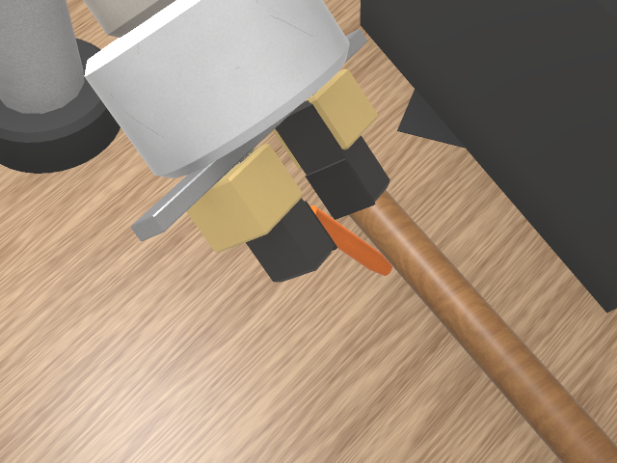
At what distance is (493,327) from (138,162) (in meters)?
0.238

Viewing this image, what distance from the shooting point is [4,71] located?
61.8 centimetres

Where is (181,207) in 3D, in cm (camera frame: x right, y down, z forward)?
(-3.8, -0.7, 33.7)

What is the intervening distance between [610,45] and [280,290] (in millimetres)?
219

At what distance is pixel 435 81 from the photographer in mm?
667

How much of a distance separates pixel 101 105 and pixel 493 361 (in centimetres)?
26.9

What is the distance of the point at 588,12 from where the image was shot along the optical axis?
500mm

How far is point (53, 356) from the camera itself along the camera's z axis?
0.583 metres

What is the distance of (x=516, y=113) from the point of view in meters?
0.595

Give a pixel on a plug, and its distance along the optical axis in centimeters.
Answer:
(354,245), 39.0 centimeters

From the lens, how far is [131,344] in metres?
0.586

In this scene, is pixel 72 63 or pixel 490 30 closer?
pixel 490 30

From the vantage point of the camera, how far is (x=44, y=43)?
0.605m

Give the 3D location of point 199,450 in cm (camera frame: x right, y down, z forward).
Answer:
(-5.4, 10.8, 54.8)

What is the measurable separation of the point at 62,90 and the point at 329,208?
285 millimetres

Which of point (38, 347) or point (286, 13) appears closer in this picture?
point (286, 13)

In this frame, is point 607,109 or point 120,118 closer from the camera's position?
point 120,118

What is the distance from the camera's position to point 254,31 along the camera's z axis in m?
0.335
